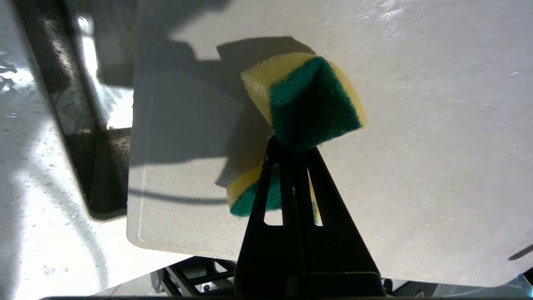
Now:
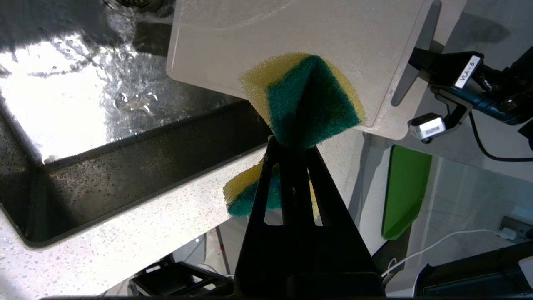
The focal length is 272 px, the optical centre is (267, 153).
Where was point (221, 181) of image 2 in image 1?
hidden
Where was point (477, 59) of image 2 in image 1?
out of view
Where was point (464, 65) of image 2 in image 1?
out of view
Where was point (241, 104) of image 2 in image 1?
hidden
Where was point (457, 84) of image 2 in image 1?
out of view
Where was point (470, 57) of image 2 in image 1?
out of view
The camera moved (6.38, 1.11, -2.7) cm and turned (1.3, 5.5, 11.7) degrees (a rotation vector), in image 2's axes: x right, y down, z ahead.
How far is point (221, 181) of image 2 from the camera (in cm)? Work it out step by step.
In image 1: hidden, so can't triangulate
Depth by eye: about 42.3 cm
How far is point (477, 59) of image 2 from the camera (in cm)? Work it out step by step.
In image 1: out of view, so can't triangulate
Depth by eye: about 35.2 cm
